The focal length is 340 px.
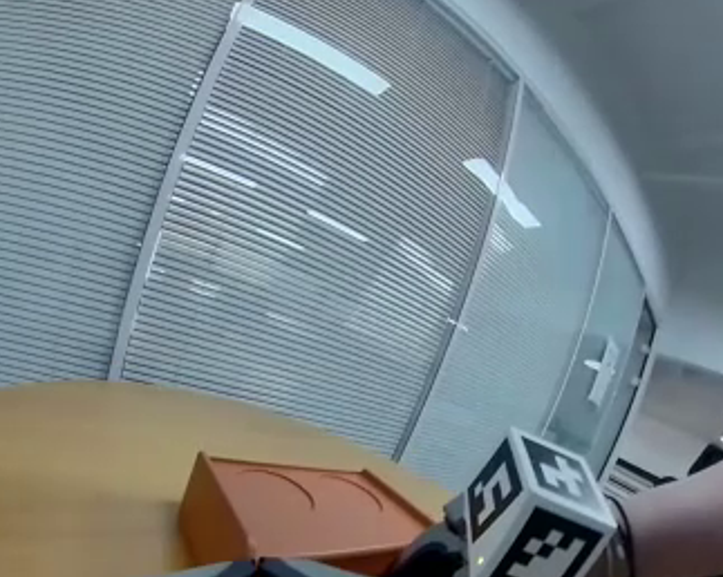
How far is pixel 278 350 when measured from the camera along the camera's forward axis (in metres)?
0.982

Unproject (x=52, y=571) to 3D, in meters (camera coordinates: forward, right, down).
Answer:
(0.115, -0.214, 0.190)

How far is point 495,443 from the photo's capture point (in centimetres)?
165.7

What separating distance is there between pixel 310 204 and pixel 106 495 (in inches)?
36.24

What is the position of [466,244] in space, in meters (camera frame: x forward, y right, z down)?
(1.398, 0.409, -0.176)

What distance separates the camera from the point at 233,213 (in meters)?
0.901

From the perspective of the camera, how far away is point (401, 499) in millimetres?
364

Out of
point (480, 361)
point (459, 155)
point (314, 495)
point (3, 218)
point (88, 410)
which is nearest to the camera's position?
point (314, 495)

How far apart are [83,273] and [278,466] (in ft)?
2.407

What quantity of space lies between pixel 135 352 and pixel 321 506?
0.725 metres

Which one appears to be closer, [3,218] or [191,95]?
[3,218]

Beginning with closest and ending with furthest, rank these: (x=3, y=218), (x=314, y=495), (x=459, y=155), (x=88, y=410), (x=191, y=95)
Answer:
(x=314, y=495) < (x=88, y=410) < (x=3, y=218) < (x=191, y=95) < (x=459, y=155)

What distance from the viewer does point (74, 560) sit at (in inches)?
5.37

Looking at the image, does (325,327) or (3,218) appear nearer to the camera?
(3,218)

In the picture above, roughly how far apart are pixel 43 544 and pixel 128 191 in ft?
2.750

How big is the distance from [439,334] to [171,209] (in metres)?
1.028

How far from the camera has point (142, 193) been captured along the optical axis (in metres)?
0.768

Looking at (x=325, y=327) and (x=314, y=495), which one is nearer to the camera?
(x=314, y=495)

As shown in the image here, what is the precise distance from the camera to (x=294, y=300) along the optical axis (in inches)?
39.61

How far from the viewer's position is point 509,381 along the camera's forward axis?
64.76 inches

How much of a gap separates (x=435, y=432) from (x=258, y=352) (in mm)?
875

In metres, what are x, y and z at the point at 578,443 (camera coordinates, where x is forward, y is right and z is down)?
(2.338, 1.733, 1.050)

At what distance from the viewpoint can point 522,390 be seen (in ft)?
5.672
